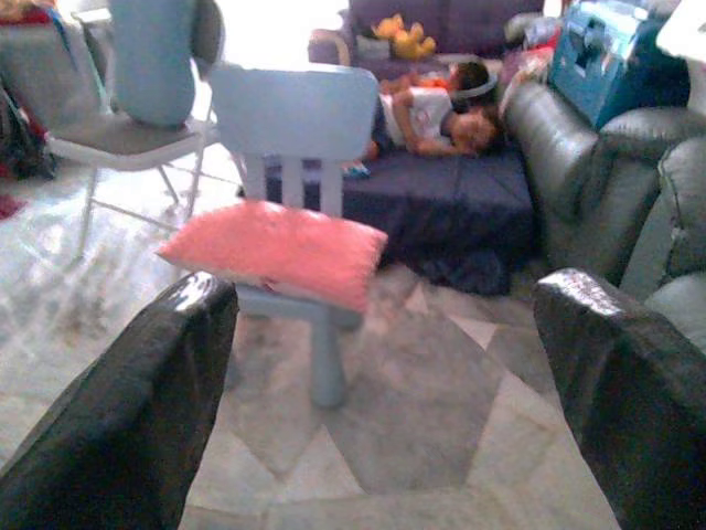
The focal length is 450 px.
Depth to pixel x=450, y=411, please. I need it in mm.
Relative to the camera, pixel x=450, y=411 sits at a depth of 978 millimetres.

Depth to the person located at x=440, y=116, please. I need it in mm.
Relative to the camera, the person located at x=440, y=116 sits at a depth of 1552 millimetres.

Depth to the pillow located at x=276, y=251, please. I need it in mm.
Relative to the camera, the pillow located at x=276, y=251 sits at a depth of 861 millimetres.

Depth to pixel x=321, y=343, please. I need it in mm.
Relative to the camera, pixel x=321, y=343 sits at a depth of 898 millimetres.

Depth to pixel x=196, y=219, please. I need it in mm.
Relative to the camera, pixel x=196, y=219 sits at a depth of 952 millimetres.

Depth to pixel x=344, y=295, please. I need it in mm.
Relative to the camera, pixel x=344, y=295 sits at a depth of 813 millimetres.

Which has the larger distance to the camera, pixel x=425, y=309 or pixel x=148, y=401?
Comparing pixel x=425, y=309 with pixel x=148, y=401, the object at greater depth is pixel x=425, y=309.

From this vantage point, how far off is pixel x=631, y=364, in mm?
Pixel x=631, y=364 is at a depth of 68 millimetres.

